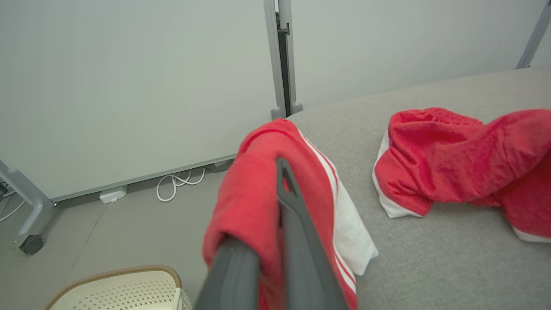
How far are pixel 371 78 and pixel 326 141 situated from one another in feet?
1.829

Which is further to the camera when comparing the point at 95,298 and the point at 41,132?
the point at 41,132

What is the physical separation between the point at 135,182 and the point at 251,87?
0.587 m

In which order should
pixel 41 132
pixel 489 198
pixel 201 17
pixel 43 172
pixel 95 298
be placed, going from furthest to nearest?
pixel 43 172 > pixel 41 132 > pixel 201 17 > pixel 95 298 > pixel 489 198

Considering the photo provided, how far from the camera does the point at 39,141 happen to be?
64.4cm

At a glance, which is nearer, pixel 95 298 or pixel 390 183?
pixel 390 183

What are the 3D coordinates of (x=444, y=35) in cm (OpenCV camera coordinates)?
(61.7, -42.6, 72.5)

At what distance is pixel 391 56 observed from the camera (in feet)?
2.416

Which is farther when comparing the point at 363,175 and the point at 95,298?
the point at 95,298

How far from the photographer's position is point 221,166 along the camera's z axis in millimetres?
900

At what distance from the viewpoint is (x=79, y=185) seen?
2.526 feet

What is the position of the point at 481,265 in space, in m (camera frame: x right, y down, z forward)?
(0.187, 0.100, 0.176)

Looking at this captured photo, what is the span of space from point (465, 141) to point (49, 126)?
99.4 cm

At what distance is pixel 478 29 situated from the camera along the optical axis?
28.84 inches

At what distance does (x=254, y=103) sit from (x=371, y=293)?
0.647m

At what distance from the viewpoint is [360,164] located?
0.980 feet

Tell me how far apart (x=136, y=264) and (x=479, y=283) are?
75.9 centimetres

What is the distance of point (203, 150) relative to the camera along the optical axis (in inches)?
31.52

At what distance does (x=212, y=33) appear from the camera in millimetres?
589

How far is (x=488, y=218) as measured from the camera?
204 mm

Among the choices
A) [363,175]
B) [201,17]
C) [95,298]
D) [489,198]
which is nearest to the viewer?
[489,198]

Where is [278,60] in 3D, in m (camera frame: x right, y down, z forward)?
(0.016, -0.301, 0.673)

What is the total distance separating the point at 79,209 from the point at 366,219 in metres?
1.070
